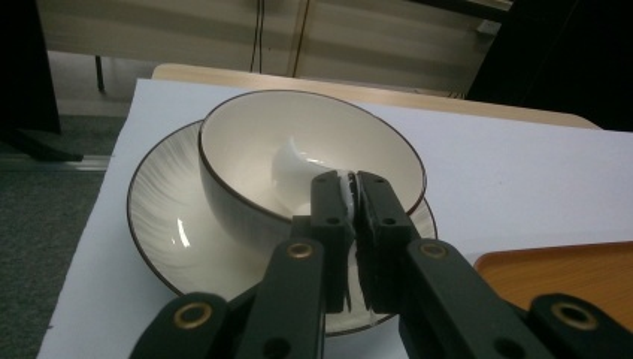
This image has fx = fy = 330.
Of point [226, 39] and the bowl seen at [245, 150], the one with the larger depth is point [226, 39].
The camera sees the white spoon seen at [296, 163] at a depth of 184 millimeters.
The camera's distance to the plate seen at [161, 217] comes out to 178 millimeters.
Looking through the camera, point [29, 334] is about 699 millimeters away.
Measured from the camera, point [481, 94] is 1387 millimeters away.
